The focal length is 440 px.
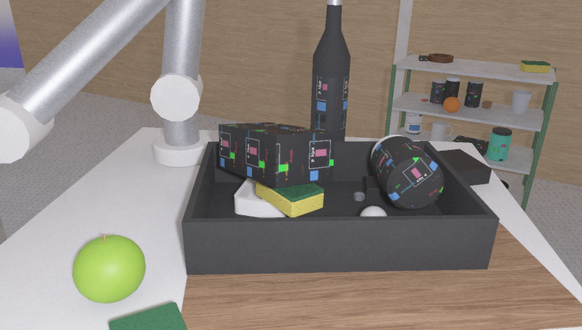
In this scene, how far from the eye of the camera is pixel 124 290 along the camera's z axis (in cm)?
48.0

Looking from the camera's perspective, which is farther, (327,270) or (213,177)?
(213,177)

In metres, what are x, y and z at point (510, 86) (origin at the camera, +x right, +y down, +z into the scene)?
(1.308, -0.469, 2.651)

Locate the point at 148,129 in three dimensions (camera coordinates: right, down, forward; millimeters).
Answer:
(-329, -82, 1028)

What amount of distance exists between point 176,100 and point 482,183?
56.4 cm

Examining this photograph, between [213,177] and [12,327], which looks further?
[213,177]

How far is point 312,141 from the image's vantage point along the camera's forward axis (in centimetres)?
58.3

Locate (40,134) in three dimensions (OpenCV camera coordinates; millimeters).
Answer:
(-371, -45, 657)

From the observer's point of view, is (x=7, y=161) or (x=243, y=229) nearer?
(x=243, y=229)

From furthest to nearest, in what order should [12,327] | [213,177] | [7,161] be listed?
[213,177] > [7,161] > [12,327]

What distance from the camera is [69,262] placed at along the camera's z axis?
568 mm

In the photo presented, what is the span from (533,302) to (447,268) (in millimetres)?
99

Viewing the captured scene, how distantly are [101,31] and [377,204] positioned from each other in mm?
497

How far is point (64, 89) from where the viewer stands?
0.66 metres

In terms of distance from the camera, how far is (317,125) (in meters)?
0.93

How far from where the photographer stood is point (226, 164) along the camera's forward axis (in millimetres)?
670

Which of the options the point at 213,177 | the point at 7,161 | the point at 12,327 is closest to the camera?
the point at 12,327

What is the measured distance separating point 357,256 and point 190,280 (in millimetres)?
205

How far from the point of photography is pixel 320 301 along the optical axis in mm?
508

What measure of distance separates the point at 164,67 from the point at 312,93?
29.9cm

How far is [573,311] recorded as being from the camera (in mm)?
500

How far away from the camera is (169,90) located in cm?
78.3
